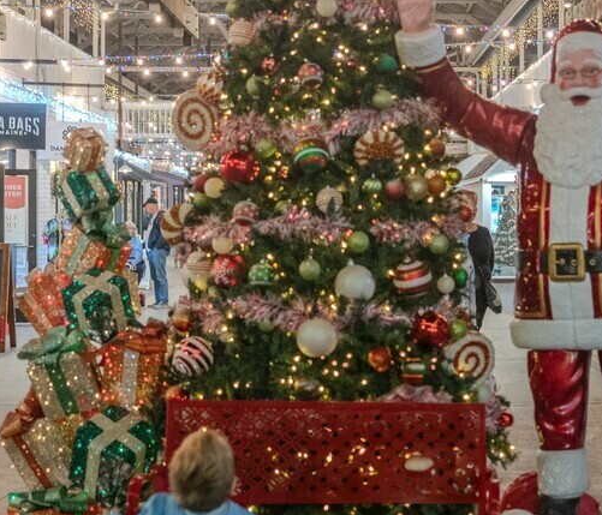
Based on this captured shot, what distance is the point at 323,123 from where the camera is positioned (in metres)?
5.00

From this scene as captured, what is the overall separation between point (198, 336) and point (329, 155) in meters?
0.96

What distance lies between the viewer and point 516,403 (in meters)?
10.2

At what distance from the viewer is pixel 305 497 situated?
4471mm

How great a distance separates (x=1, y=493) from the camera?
6828mm

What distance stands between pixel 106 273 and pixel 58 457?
83 cm

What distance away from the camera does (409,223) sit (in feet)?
16.3

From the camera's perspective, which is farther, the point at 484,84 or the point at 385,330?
the point at 484,84

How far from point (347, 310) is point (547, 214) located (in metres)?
0.93

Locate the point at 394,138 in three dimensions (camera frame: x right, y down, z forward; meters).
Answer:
(0.40, -0.50, 4.89)

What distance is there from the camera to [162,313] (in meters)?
17.7

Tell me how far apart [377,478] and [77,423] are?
54.5 inches

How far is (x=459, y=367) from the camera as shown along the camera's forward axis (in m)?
4.91

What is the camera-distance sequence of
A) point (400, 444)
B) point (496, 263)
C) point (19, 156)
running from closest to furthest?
point (400, 444)
point (19, 156)
point (496, 263)

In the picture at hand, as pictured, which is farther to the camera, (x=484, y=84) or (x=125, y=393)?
(x=484, y=84)

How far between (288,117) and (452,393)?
4.54 feet

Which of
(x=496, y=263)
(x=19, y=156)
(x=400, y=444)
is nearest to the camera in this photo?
(x=400, y=444)

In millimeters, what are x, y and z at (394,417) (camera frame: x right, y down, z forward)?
(356, 605, 4420)

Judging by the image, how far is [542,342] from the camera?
188 inches

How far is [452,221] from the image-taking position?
5061 millimetres

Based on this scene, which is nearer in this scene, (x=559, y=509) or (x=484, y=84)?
(x=559, y=509)

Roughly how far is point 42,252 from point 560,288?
19.6m

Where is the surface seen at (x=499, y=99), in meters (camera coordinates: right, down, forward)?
(4.17, -3.34, 24.19)
